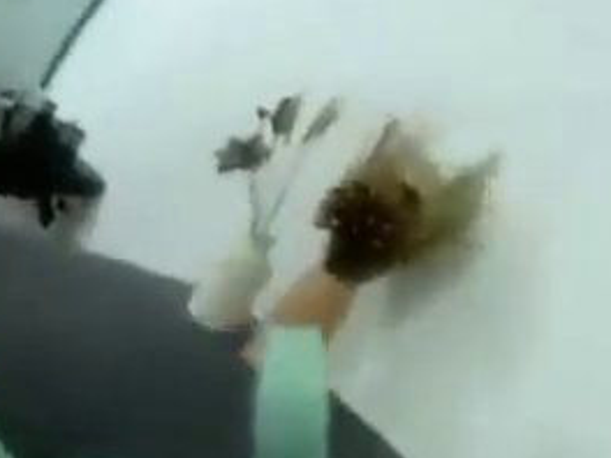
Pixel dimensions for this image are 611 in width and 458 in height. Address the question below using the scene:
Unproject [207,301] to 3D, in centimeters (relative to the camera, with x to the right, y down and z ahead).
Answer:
(-12.2, 8.8, 59.0)

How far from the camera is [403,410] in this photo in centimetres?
56.6

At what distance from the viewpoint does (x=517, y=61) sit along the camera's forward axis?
646 millimetres

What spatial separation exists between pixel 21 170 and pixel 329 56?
78.1cm

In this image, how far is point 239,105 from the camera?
99.5 cm

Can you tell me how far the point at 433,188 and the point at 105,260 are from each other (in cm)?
42.7

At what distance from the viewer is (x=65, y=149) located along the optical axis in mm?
1130

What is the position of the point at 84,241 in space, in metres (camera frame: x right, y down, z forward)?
(-0.595, 0.011, 1.230)

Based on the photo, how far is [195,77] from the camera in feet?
3.798

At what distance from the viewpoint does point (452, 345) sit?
1.842 feet

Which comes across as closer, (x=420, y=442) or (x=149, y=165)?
(x=420, y=442)

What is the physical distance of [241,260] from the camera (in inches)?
23.17

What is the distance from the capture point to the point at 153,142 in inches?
45.91

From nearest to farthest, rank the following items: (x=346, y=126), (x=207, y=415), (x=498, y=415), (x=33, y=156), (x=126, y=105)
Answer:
(x=207, y=415)
(x=498, y=415)
(x=346, y=126)
(x=33, y=156)
(x=126, y=105)

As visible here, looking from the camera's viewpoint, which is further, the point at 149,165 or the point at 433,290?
the point at 149,165

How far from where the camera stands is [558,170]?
557 millimetres

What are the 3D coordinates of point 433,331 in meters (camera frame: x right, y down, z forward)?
(0.161, 0.124, 0.583)

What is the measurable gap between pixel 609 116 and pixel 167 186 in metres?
0.865

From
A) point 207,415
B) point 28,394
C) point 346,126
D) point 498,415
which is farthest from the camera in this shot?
point 346,126

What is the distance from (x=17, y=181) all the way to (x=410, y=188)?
98.3cm

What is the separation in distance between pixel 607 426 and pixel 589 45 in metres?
0.514

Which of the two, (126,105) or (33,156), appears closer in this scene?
(33,156)

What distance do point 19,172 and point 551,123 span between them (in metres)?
1.135
